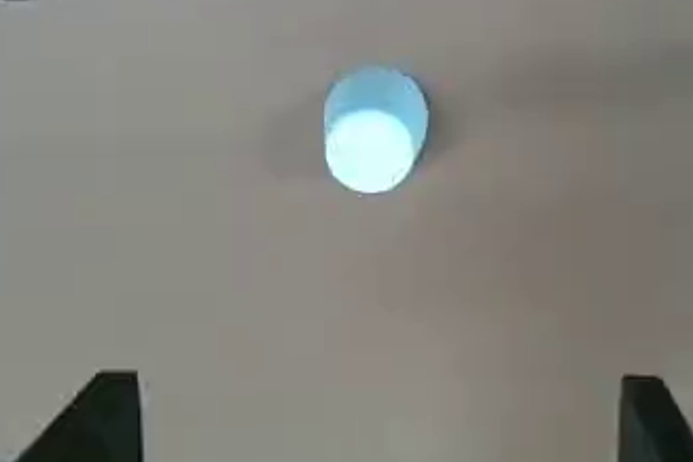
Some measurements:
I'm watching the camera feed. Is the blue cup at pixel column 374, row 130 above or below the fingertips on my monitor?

above

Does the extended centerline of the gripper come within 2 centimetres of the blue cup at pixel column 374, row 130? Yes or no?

no

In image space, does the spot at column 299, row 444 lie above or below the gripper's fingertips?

below

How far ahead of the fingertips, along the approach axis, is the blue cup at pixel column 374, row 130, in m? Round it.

0.37 metres

